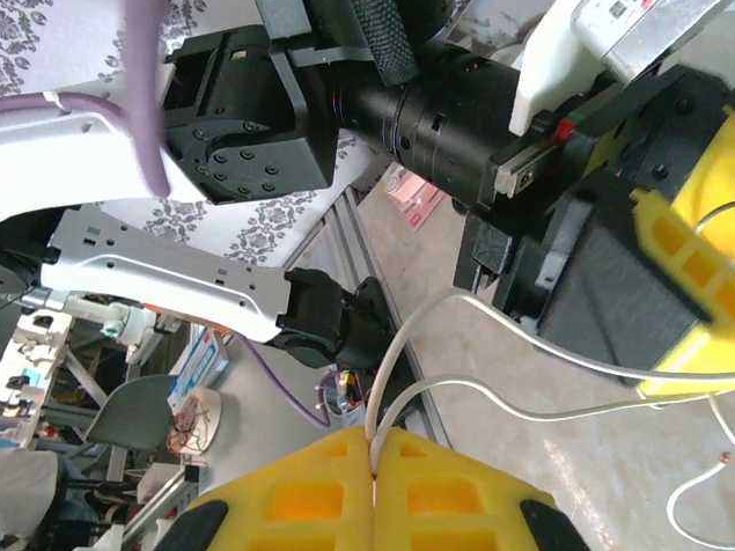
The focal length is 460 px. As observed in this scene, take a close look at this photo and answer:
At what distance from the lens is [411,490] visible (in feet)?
0.226

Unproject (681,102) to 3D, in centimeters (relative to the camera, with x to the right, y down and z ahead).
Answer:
(10.9, -6.0, 15.6)

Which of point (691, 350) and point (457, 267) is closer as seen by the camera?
point (691, 350)

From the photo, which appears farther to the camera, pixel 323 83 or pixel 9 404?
pixel 9 404

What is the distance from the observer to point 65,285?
1.167 feet

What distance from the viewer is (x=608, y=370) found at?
14.0 cm

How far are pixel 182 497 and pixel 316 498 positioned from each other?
2.964 ft

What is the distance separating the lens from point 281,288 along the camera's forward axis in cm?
43.4

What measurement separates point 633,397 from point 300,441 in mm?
416

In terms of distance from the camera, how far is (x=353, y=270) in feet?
2.136

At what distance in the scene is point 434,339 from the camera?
0.478m

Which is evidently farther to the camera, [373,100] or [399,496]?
[373,100]

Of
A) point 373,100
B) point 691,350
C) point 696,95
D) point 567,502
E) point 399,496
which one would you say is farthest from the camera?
point 567,502

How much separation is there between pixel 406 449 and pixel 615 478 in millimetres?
293

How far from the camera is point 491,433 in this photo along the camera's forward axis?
0.386 meters

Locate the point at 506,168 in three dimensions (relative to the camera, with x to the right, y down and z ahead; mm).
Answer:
(42, -33, 138)

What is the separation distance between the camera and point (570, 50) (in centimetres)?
13.8

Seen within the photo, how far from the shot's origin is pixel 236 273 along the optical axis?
416 mm

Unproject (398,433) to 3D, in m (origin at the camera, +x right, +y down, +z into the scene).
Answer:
(0.006, 0.030, 0.087)

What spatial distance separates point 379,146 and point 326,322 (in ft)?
0.879

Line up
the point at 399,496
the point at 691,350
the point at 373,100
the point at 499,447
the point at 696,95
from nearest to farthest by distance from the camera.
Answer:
the point at 399,496
the point at 691,350
the point at 696,95
the point at 373,100
the point at 499,447

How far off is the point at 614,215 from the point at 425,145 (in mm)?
83

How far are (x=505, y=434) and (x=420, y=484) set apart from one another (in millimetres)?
339
